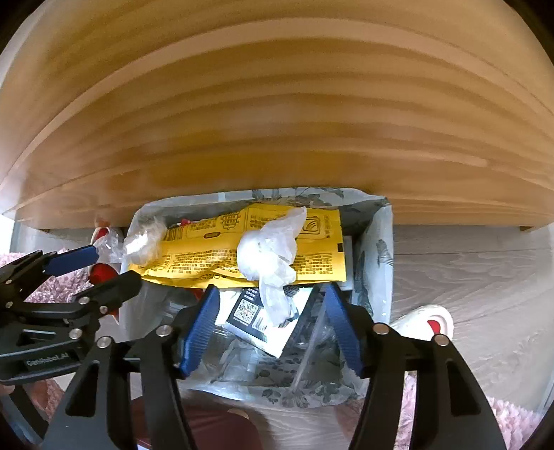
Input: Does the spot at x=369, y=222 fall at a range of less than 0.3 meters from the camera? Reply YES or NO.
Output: YES
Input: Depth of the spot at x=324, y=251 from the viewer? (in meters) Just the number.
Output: 0.182
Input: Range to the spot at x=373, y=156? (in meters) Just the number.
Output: 0.133
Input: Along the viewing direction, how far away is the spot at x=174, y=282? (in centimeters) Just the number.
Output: 19.5
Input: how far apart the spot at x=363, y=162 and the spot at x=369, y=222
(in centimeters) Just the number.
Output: 6.6
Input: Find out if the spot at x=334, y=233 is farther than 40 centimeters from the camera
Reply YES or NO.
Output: NO
